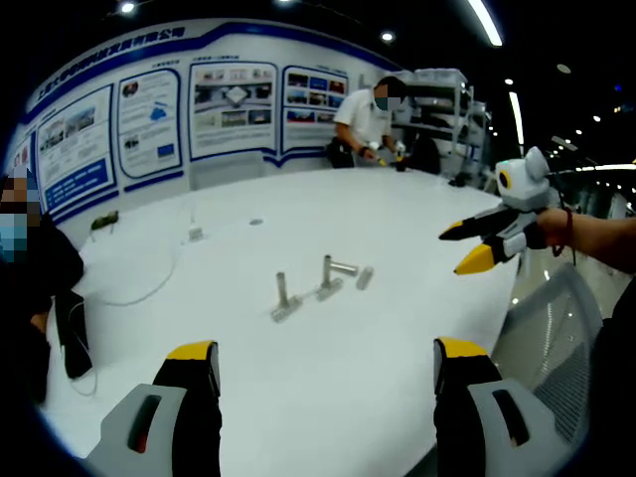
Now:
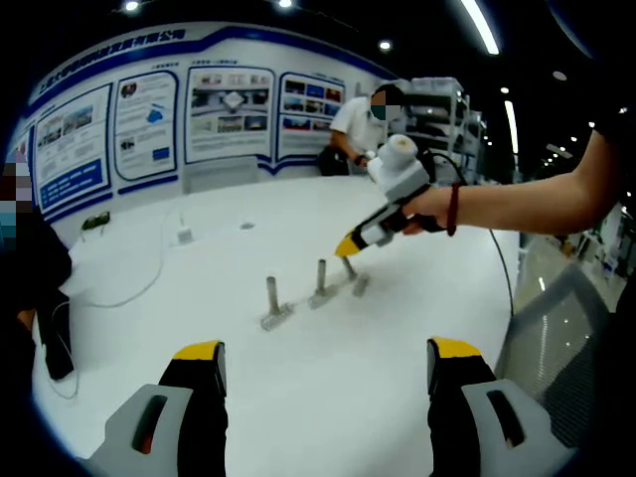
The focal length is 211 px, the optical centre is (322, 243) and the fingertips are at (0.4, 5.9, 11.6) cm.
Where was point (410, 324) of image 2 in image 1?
[411, 317]
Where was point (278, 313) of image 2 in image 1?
[287, 306]
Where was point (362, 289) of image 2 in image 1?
[366, 282]
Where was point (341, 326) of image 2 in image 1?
[346, 318]
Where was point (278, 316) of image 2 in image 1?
[287, 309]
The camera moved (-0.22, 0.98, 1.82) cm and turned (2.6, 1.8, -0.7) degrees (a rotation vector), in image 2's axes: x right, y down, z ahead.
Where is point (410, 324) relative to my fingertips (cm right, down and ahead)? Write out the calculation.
Same point in image 1: (411, 317)
Lens distortion: too large to triangulate
Depth ≈ 26.6 cm
Right of the camera ≈ 12.5 cm
Down from the camera ≈ 11.5 cm
Offset = (right, down, depth) − fingertips = (12.5, 11.5, 26.6) − (0.4, 5.9, 11.6) = (12.1, 5.6, 15.0) cm
Would closing now pinch that exact spot? no
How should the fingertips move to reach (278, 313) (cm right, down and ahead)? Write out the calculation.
Same point in image 1: (287, 306)
Lens distortion: small
Without the rotation = (287, 306) rotated by (-2.6, -1.8, 0.7) degrees = (279, 316)
Shift in y = 316 − 313 = 3 px, too small to triangulate
Depth ≈ 27.7 cm
Right of the camera ≈ -6.1 cm
Down from the camera ≈ 9.7 cm
Offset = (right, down, depth) − fingertips = (-6.1, 9.7, 27.7) − (0.4, 5.9, 11.6) = (-6.5, 3.8, 16.1) cm
Would closing now pinch that exact spot? no
